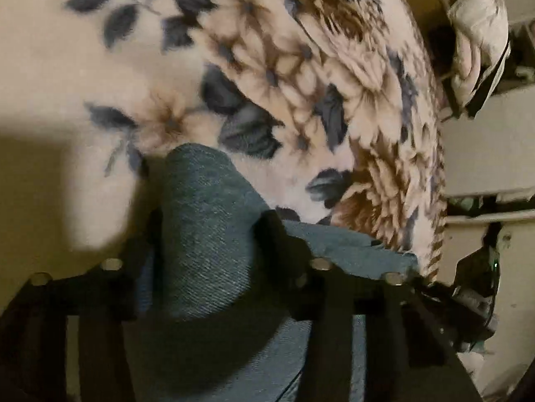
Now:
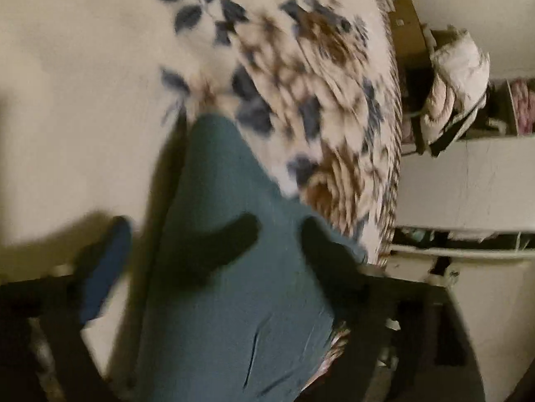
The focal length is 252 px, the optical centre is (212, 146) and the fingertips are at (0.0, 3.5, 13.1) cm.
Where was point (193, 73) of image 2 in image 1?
[138, 98]
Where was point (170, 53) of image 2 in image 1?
[100, 77]
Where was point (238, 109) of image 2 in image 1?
[221, 130]
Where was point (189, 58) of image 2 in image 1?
[131, 77]
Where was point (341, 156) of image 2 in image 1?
[378, 152]
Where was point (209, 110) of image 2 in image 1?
[178, 142]
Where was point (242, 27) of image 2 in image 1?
[209, 17]
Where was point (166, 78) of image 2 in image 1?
[97, 115]
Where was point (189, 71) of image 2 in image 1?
[133, 95]
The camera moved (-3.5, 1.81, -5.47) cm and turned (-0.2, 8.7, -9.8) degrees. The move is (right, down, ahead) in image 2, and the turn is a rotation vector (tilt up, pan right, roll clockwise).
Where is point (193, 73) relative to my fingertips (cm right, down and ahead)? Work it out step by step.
Same point in image 1: (138, 98)
Lens distortion: small
Corrected for the turn = (138, 98) rotated by (0.2, -8.7, 9.8) degrees = (104, 78)
Parallax in x = 104 - 193 = -89 px
Pixels from centre = 104 - 212 = -108 px
Depth = (focal length · move right - pixels from centre · move ahead) / parallax = (252 · (-3.5) - (-108) · (-5.47)) / (-89) = (-882 - 590.76) / (-89) = -1472.76 / (-89) = 16.5 cm
Right of the camera = (x - centre x) · depth / focal length = (193 - 212) · 16.5 / 252 = -1.2 cm
Down from the camera = (y - centre y) · depth / focal length = (73 - 146) · 16.5 / 252 = -4.8 cm
From the fingertips = (right, down, depth) - fingertips = (-1.2, -4.8, 16.5) - (0.0, 3.5, 13.1) = (-1.2, -8.3, 3.4) cm
Between the fingers? no
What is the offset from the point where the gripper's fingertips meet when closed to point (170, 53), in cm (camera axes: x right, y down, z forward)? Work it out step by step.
Same point in image 1: (100, 77)
Lens distortion: large, but it has little effect on this depth
Corrected for the turn = (100, 77) rotated by (0.2, -8.7, 9.8) degrees = (66, 47)
Parallax in x = 66 - 170 = -104 px
Pixels from centre = 66 - 212 = -146 px
Depth = (focal length · move right - pixels from centre · move ahead) / parallax = (252 · (-3.5) - (-146) · (-5.47)) / (-104) = (-882 - 798.62) / (-104) = -1680.62 / (-104) = 16.2 cm
Right of the camera ≈ -2.9 cm
Down from the camera ≈ -6.3 cm
From the fingertips = (right, down, depth) - fingertips = (-2.9, -6.3, 16.2) - (0.0, 3.5, 13.1) = (-2.9, -9.8, 3.1) cm
Between the fingers? no
